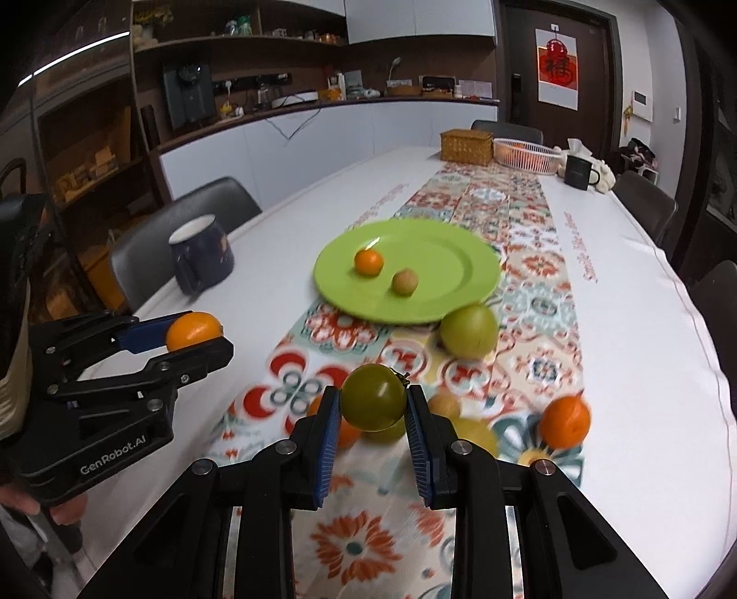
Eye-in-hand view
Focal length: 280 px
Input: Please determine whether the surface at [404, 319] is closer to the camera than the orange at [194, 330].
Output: No
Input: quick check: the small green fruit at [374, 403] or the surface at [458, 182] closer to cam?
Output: small green fruit at [374, 403]
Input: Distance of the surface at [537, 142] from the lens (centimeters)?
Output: 95.7
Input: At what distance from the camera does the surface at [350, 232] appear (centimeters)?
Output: 39.0
